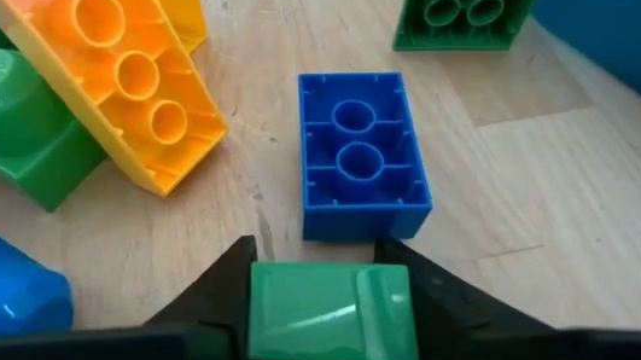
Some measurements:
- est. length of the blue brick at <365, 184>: 0.050 meters
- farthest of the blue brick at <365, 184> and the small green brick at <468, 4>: the small green brick
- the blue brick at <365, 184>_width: 0.032 meters
